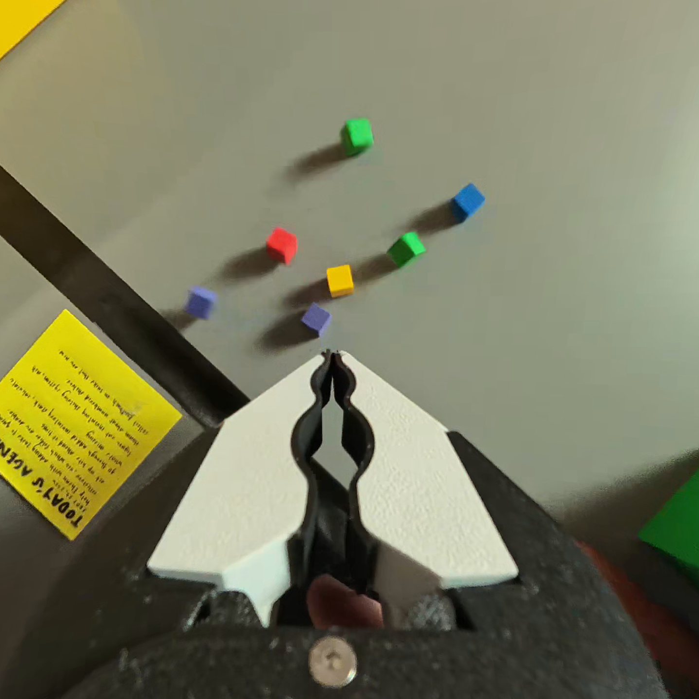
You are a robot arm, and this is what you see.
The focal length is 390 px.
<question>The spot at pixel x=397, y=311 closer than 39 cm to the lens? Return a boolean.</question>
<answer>True</answer>
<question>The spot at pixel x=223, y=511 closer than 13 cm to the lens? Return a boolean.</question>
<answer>True</answer>
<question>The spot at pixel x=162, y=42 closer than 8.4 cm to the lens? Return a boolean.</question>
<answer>False</answer>
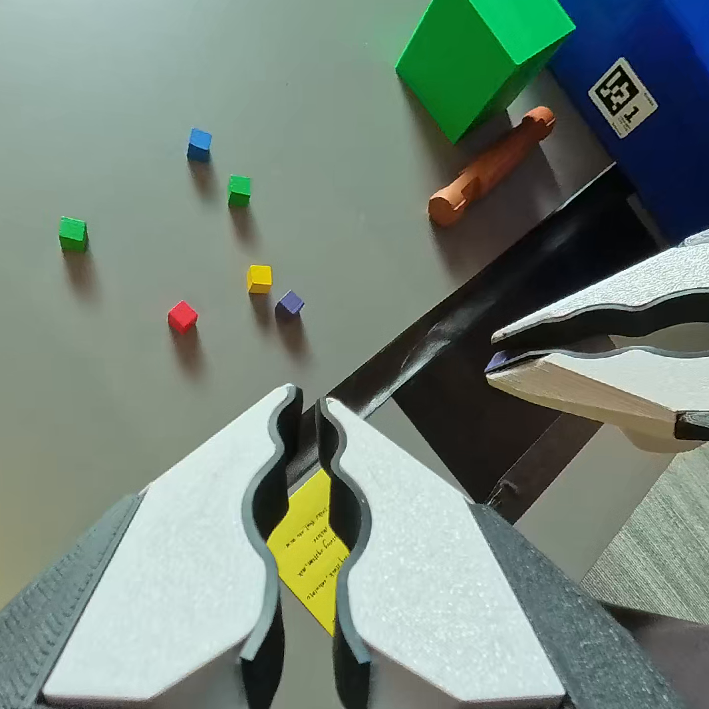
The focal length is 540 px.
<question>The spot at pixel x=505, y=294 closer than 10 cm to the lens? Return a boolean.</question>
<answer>False</answer>
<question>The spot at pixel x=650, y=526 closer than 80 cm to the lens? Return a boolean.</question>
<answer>False</answer>
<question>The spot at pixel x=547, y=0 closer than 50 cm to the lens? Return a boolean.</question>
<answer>True</answer>
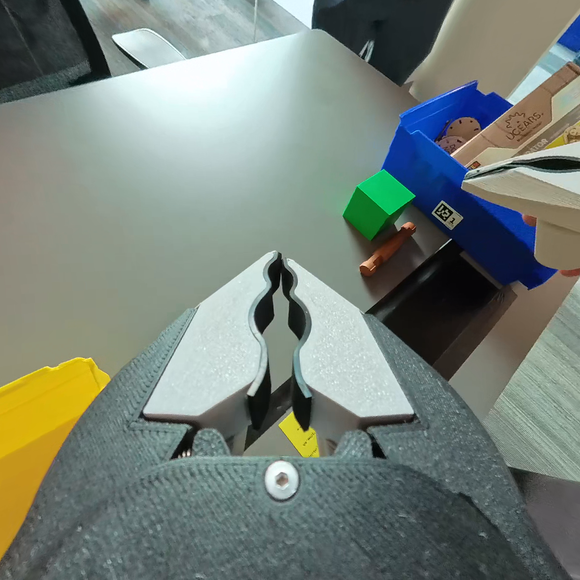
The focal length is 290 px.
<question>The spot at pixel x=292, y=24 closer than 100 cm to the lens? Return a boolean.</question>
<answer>False</answer>
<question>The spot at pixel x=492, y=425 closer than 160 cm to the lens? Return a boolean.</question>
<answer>True</answer>
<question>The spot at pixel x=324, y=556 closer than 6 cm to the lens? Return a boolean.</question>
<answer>True</answer>
